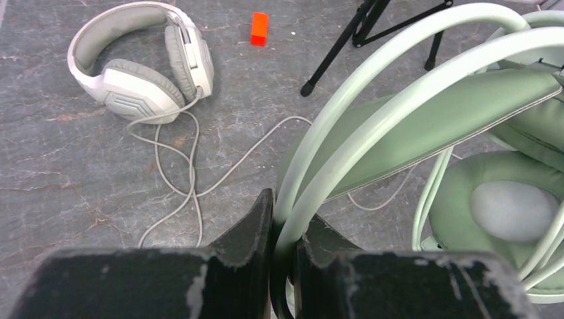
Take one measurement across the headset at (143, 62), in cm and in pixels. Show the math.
True size ≈ 16.6 cm
Edges: (93, 97), (195, 26)
Apparent size = √((195 - 93)² + (97 - 26)²) = 124 px
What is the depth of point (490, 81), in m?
0.108
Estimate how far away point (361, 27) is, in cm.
51.0
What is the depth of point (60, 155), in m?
0.400
